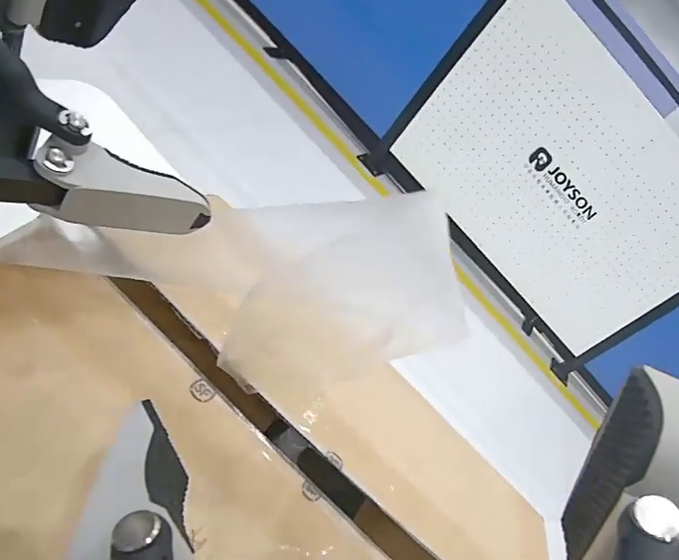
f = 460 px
**What's the depth to the point at x=137, y=143?**
Approximately 57.7 cm.

**how about the point at x=84, y=317, is it farther than 50 cm from the camera**
No.

**Does the point at x=58, y=334 appear closer to the camera than the point at x=390, y=439 in this picture?**
Yes.

**What's the depth to the point at x=199, y=59?**
215.7 cm.

